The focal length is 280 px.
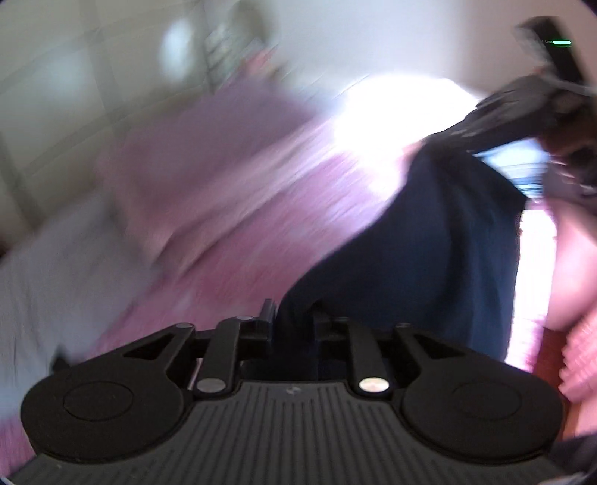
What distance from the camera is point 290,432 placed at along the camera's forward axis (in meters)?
0.047

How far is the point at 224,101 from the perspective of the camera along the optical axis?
829 mm

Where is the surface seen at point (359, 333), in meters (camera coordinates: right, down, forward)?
(0.022, 0.031, 0.089)

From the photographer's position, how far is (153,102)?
168.1cm

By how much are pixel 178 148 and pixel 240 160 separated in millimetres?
186

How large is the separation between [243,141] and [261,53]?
1262 mm

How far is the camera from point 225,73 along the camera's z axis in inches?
71.62

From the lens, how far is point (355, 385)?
2.42 inches

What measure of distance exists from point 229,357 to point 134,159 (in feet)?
2.661

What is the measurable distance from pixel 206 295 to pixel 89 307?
346 mm

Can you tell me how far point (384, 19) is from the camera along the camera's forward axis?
97.5cm

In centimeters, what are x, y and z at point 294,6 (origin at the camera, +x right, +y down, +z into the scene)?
(0.1, -137.8, 119.3)

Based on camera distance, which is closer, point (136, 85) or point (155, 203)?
point (155, 203)

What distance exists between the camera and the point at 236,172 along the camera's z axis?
0.712 m

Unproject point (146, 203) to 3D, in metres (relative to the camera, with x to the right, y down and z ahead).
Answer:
(-0.392, -0.099, 0.662)

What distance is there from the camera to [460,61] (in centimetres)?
88.7

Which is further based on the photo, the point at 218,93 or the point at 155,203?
the point at 218,93

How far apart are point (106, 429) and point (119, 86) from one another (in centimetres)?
211.7

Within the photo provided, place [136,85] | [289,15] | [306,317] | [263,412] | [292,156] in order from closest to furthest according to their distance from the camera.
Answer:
[263,412] → [306,317] → [292,156] → [289,15] → [136,85]

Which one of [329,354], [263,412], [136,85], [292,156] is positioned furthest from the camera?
[136,85]

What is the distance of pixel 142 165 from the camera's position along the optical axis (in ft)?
2.227

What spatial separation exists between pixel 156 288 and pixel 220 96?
664 mm

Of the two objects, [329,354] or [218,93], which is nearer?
[329,354]
